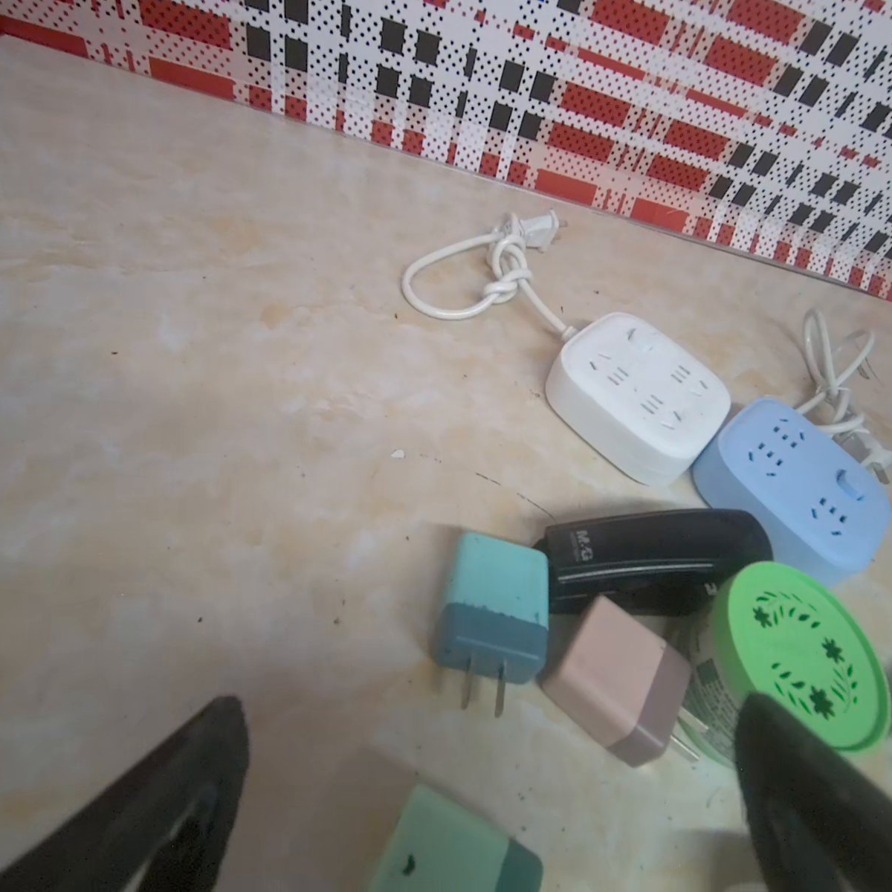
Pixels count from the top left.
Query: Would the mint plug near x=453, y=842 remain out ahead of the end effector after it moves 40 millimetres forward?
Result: no
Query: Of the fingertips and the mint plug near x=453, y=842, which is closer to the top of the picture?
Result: the fingertips
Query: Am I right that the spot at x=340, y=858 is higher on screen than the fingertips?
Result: no
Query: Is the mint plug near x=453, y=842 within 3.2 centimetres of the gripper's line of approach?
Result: no
